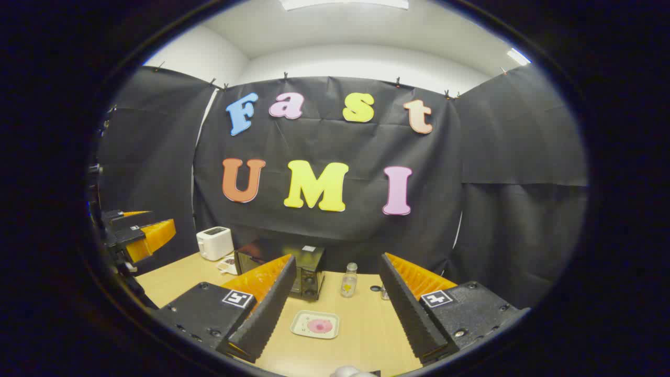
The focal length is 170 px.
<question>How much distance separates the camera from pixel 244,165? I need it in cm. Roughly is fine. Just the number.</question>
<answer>92</answer>
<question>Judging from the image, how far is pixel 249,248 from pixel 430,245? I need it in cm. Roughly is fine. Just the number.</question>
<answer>97</answer>
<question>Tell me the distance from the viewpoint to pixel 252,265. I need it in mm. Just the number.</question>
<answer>535</answer>
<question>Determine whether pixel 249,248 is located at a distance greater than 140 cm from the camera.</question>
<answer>Nope.</answer>
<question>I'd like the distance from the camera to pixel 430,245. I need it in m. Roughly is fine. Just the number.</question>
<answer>0.86</answer>
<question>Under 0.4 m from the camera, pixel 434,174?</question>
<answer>Nope.</answer>
